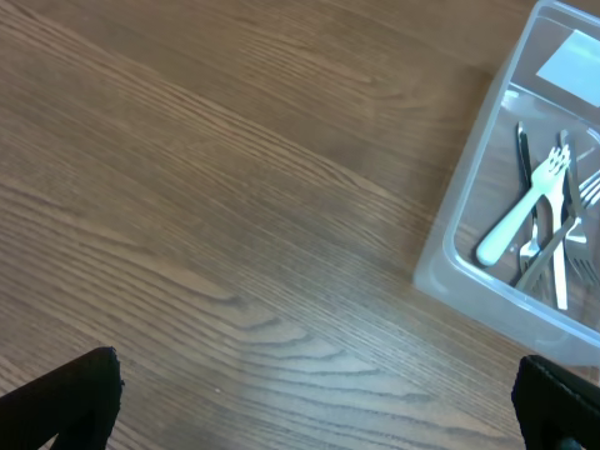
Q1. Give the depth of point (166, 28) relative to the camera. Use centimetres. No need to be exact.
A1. It's roughly 45 centimetres from the lens.

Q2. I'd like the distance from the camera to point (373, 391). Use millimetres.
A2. 324 millimetres from the camera.

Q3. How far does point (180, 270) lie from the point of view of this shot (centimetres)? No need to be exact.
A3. Approximately 35 centimetres.

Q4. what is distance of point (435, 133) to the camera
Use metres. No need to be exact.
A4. It's roughly 0.43 metres from the lens.

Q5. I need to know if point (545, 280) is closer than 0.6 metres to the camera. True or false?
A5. true

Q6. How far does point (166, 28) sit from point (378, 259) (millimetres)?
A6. I'd say 335 millimetres.

